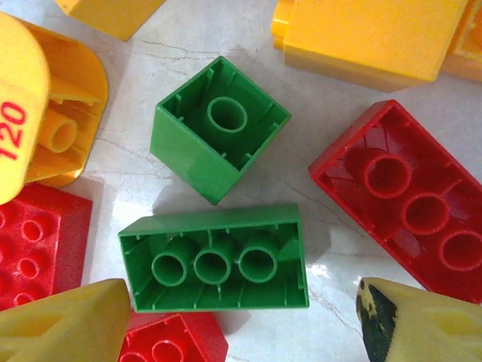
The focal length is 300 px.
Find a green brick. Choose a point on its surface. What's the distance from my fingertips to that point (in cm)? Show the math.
Where the fingertips would meet: at (242, 293), depth ≈ 9.3 cm
Green brick: at (238, 258), depth ≈ 10.7 cm
Ahead = object depth − fingertip depth = 10.7 − 9.3 = 1.4 cm
Right of the fingertips ≈ -0.1 cm
Down from the fingertips ≈ -0.8 cm
Straight-line distance = √(ahead² + right² + down²) = √(1.4² + (-0.1)² + (-0.8)²) = 1.6 cm
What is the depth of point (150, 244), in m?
0.117
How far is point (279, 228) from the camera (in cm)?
10.5
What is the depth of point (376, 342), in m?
0.081
